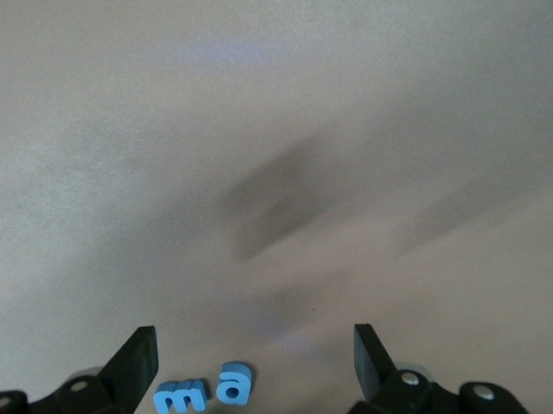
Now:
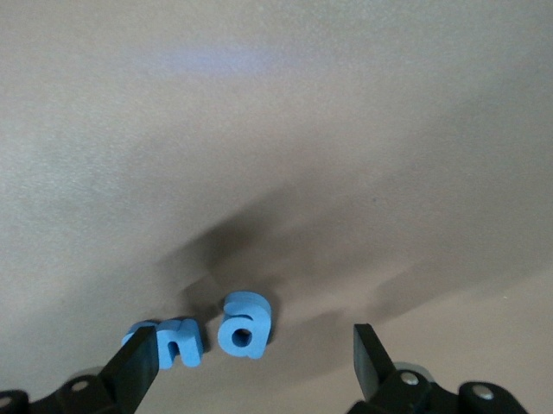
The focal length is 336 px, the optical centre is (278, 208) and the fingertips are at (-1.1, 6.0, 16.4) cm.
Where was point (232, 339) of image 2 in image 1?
[226, 393]
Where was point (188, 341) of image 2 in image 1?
[197, 395]
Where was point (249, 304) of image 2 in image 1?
[236, 372]
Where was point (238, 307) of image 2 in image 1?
[229, 375]
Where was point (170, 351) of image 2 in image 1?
[185, 401]
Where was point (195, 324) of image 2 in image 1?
[201, 384]
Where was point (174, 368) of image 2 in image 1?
[187, 411]
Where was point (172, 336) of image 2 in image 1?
[186, 392]
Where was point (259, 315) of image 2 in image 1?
[243, 379]
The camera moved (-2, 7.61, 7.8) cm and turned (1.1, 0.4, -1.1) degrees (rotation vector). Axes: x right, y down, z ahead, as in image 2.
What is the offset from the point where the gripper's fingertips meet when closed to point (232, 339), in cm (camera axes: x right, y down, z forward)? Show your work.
In image 1: (226, 393)
Lens distortion: small
Corrected for the turn = (226, 393) rotated by (-1.1, -0.4, 1.1) degrees = (219, 401)
Disparity in y = 401 - 339 = 62 px
Pixels from centre = 401 - 208 = 193 px
Depth = (focal length * move down - pixels from centre * move ahead) / disparity = (336 * 7.61 - 193 * 7.8) / 62 = (2556.96 - 1505.4) / 62 = 1051.56 / 62 = 17.0 cm
Right of the camera = (x - centre x) * depth / focal length = (232 - 278) * 17.0 / 336 = -2.3 cm
Down from the camera = (y - centre y) * depth / focal length = (339 - 208) * 17.0 / 336 = 6.6 cm
Offset = (right, down, depth) - fingertips = (-2.3, 6.6, 17.0) - (-1.1, 6.0, 16.4) = (-1.2, 0.6, 0.6) cm
Would the fingertips close on that exact spot? yes
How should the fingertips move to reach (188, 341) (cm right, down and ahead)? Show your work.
In image 1: (197, 395)
Lens distortion: too large to triangulate
Depth by eye: about 15.9 cm
Right of the camera = (x - centre x) * depth / focal length = (188 - 278) * 15.9 / 336 = -4.3 cm
Down from the camera = (y - centre y) * depth / focal length = (341 - 208) * 15.9 / 336 = 6.3 cm
Offset = (right, down, depth) - fingertips = (-4.3, 6.3, 15.9) - (-1.1, 6.0, 16.4) = (-3.2, 0.3, -0.5) cm
Would the fingertips close on that exact spot? maybe
